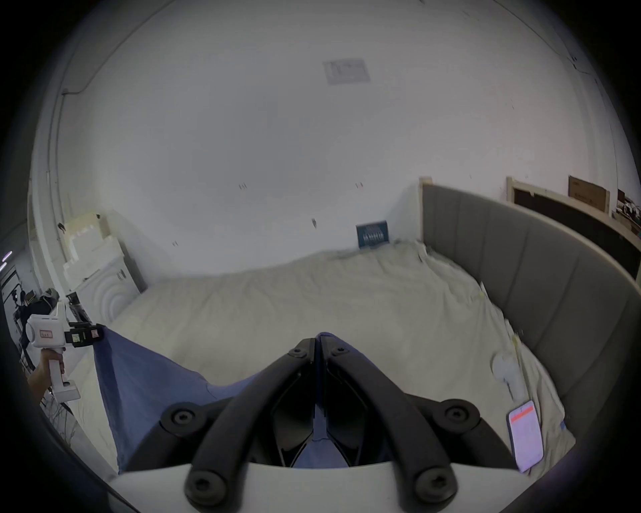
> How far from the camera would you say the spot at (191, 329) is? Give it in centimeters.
62.5 centimeters
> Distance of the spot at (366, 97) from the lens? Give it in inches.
28.6 inches
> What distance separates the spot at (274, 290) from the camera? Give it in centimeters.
80.2 centimeters
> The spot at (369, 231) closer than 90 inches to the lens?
yes
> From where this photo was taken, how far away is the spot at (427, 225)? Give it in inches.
32.8 inches
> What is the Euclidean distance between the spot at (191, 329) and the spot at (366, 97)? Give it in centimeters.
135.4 centimeters
